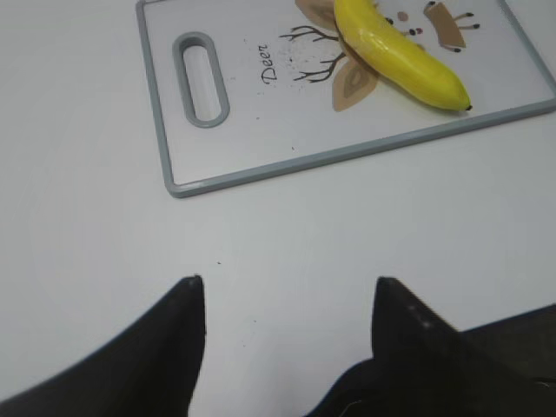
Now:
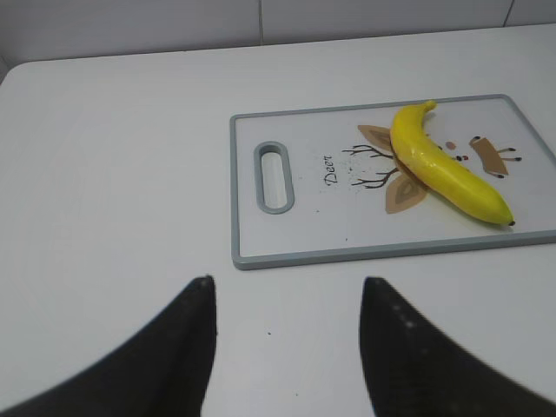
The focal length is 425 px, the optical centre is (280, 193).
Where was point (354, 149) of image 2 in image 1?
[293, 33]
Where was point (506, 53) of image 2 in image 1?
out of view
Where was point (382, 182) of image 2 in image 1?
[328, 72]
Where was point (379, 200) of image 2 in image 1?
[325, 95]
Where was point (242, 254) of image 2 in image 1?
[177, 181]
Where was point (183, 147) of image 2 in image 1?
[84, 49]
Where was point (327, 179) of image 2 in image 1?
[264, 76]
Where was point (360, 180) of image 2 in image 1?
[302, 73]
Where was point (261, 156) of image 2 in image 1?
[183, 53]
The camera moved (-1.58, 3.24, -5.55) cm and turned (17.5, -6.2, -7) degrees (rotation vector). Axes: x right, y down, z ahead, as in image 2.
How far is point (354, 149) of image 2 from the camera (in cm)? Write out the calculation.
Same point in image 1: (293, 33)
Lens distortion: small
With the camera's turn undone = (293, 33) rotated by (-17.5, 6.2, 7) degrees = (348, 174)
Parallax in y = 174 - 149 = 25 px
Pixels from centre = 174 - 193 = -19 px
Depth = (focal length * move down - pixels from centre * move ahead) / parallax = (425 * 3.24 - (-19) * (-5.55)) / 25 = (1377 - 105.45) / 25 = 1271.55 / 25 = 50.9 cm
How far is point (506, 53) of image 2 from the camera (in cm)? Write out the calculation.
Same point in image 1: out of view, so can't triangulate
Depth by eye: about 64.8 cm
